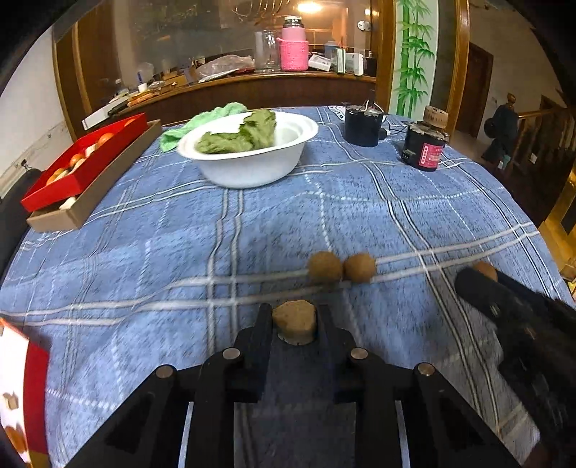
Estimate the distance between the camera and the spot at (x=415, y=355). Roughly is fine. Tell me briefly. Close to 108 mm.
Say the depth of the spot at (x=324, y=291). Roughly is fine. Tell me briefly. It's roughly 142 mm from the lens.
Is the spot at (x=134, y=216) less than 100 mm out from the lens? No
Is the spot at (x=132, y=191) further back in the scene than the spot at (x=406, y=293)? Yes
